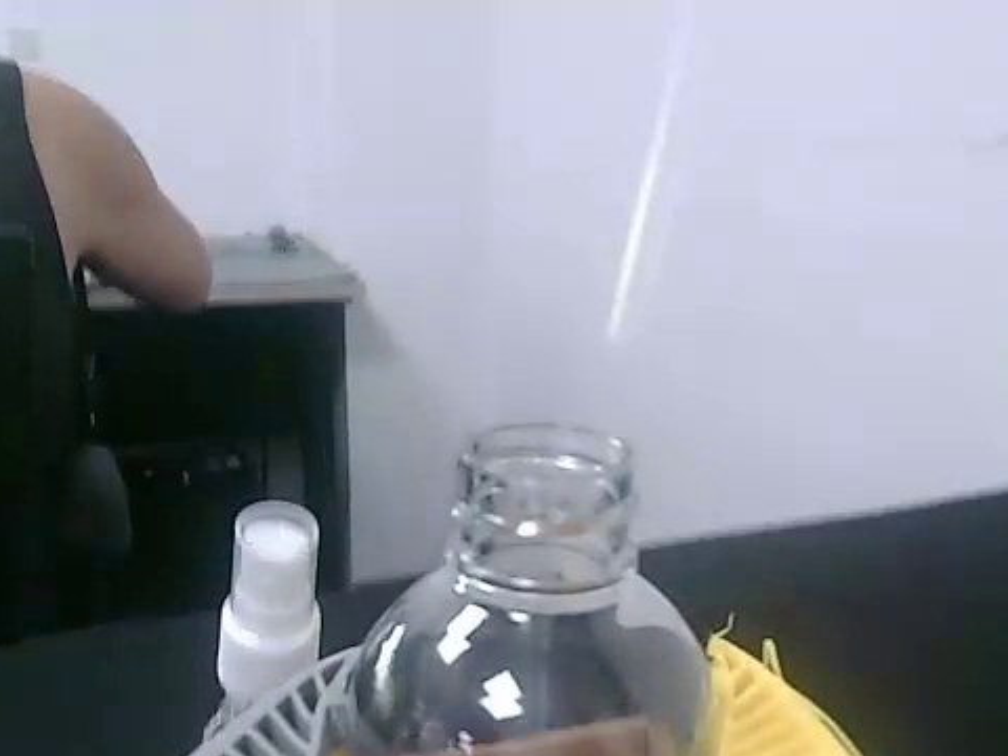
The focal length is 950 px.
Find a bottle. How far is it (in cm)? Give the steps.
Pixel: (523, 719)
Endpoints: (343, 717), (708, 717)
Apparent size = 708 - 343 = 365 px
Actual size: about 4.2 cm
Depth = focal length * actual size / apparent size = 950 * 4.2 / 365 = 10.9 cm
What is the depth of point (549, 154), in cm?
147.8
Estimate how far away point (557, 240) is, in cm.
148.1
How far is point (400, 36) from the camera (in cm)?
172.0
